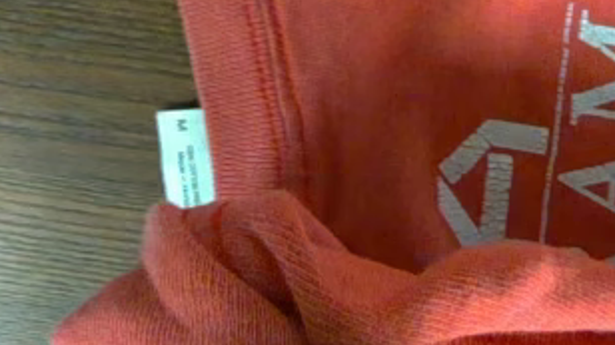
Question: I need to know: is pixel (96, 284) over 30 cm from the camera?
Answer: no

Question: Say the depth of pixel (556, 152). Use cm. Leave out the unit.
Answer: 15.9

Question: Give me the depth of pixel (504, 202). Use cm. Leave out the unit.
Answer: 16.1

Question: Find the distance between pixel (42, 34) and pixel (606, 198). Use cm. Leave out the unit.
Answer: 14.7

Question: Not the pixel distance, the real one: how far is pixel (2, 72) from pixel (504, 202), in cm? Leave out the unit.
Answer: 12.9

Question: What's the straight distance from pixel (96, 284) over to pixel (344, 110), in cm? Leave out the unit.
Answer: 8.0

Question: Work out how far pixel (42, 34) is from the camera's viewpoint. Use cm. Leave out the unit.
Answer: 16.2

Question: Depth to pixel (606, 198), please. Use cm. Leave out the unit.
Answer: 16.1

